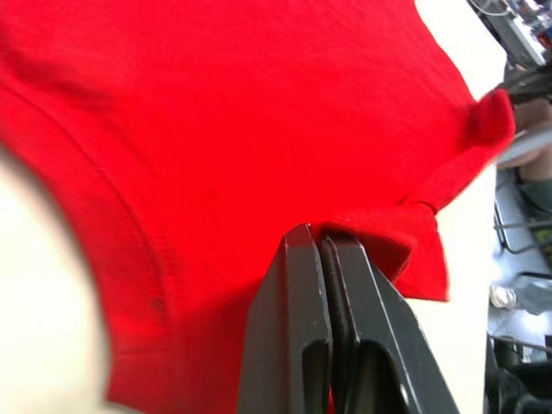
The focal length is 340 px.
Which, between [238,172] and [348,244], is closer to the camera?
[348,244]

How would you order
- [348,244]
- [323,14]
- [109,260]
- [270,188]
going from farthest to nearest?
[323,14]
[270,188]
[109,260]
[348,244]

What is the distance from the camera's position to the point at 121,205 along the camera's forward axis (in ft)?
0.368

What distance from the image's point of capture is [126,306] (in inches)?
4.14

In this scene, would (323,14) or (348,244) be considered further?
(323,14)

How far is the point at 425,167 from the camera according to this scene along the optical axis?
224 millimetres

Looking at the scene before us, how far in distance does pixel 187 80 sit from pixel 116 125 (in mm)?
42

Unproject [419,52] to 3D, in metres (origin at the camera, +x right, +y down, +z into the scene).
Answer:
(0.130, -0.139, 0.304)

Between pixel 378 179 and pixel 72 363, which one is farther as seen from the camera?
pixel 378 179

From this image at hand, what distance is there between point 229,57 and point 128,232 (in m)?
0.104

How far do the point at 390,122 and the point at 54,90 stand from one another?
0.189 metres

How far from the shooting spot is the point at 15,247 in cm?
9.8

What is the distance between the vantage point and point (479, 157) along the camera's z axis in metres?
0.248

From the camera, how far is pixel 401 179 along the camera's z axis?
204 millimetres

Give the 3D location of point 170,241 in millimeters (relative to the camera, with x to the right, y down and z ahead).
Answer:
(-36, 12, 115)

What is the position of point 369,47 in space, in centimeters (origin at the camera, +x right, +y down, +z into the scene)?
(7.1, -12.0, 25.5)

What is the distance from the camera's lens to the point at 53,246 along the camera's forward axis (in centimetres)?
10.3

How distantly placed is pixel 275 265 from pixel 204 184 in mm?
70

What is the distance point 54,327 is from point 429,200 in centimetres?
18.7

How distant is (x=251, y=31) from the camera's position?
184mm

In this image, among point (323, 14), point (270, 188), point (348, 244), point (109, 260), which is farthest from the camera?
point (323, 14)

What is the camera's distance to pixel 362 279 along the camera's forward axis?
6.7 centimetres

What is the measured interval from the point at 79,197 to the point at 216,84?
0.269 feet
